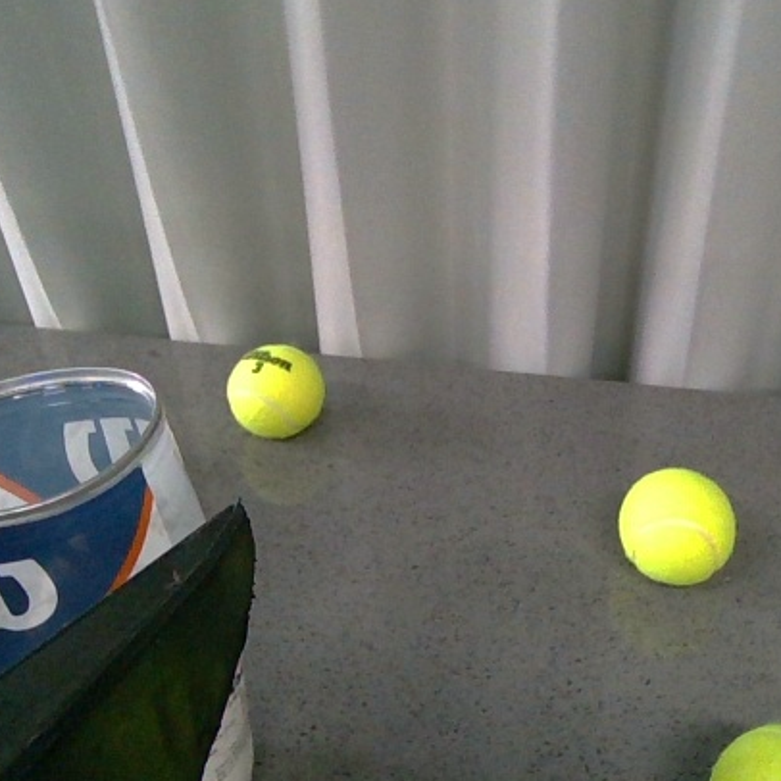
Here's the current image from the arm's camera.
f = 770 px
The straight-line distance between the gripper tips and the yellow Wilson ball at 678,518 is 34 cm.
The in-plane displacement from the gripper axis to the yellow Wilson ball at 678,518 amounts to 9 cm to the right and 22 cm down.
